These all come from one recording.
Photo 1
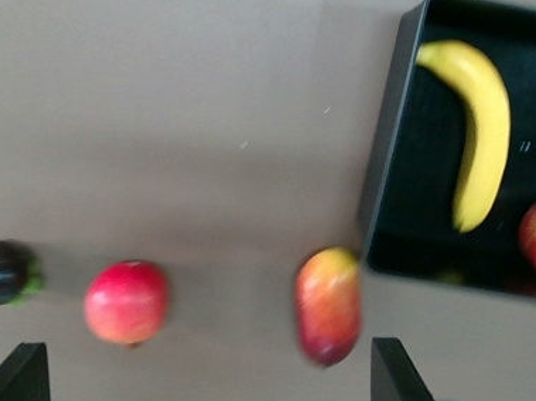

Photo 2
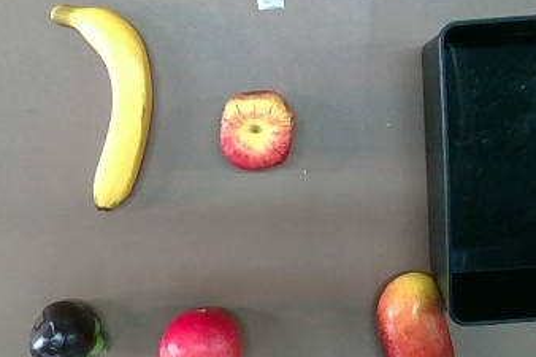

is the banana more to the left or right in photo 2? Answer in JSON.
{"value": "left"}

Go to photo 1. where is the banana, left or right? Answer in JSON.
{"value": "right"}

